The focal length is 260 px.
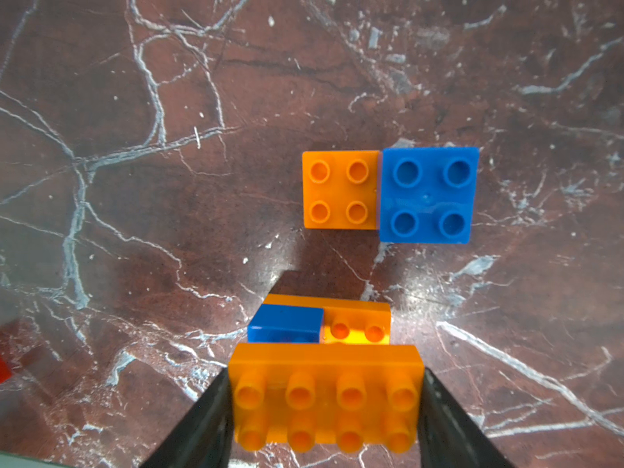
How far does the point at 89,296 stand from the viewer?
16.1 centimetres

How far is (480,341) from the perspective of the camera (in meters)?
0.130

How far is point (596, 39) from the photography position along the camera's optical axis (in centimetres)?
9.5

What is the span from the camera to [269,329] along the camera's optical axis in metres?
0.114

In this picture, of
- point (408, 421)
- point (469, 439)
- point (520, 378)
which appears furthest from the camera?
point (520, 378)

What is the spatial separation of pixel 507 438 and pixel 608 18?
0.185 metres

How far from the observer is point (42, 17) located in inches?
5.02

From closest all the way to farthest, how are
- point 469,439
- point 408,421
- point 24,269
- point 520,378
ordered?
point 469,439 → point 408,421 → point 520,378 → point 24,269

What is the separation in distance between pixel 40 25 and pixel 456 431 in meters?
0.224

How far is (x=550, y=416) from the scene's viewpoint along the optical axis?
13.4 centimetres

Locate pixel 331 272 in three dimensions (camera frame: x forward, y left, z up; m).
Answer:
(0.134, -0.010, -0.018)

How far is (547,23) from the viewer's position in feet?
0.316

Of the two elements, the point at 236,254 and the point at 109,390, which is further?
the point at 109,390

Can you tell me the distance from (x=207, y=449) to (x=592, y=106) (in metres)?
0.176

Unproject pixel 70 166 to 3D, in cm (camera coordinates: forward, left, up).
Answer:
(14.3, 12.7, 3.3)

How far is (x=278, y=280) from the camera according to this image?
0.458ft

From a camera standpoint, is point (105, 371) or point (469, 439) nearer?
point (469, 439)

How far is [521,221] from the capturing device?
0.114 meters

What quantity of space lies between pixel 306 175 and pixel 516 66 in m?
0.094

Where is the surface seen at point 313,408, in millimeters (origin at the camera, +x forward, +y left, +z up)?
(87, -1, -53)

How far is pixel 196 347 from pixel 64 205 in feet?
0.335

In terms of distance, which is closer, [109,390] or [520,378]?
[520,378]

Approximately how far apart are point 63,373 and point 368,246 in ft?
0.691
